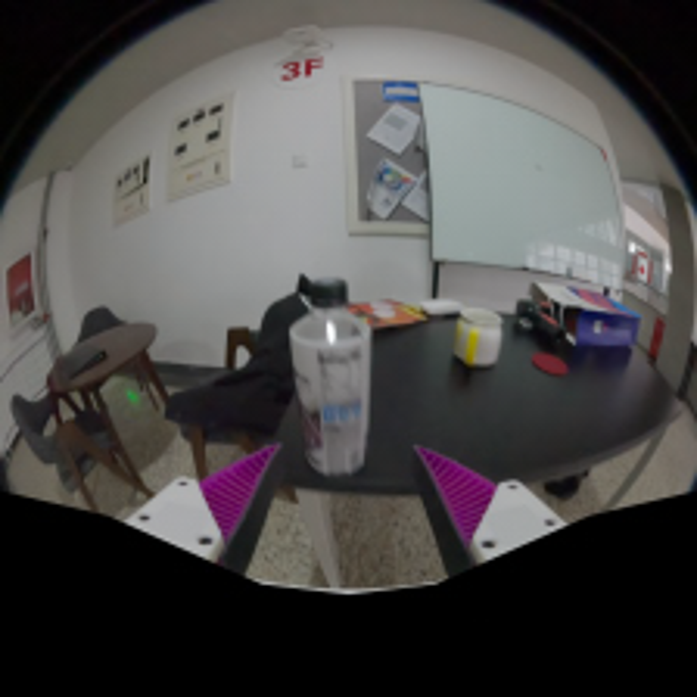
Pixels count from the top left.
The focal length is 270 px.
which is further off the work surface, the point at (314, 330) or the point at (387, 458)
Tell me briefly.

It's the point at (314, 330).

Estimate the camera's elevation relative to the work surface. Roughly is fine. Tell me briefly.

It's 235 mm up.

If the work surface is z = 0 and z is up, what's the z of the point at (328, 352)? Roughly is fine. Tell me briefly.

Its height is 145 mm.

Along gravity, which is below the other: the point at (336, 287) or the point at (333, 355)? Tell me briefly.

It's the point at (333, 355).

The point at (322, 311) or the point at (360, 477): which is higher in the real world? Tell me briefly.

The point at (322, 311) is higher.

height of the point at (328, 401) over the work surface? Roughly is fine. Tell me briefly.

It's 101 mm up.

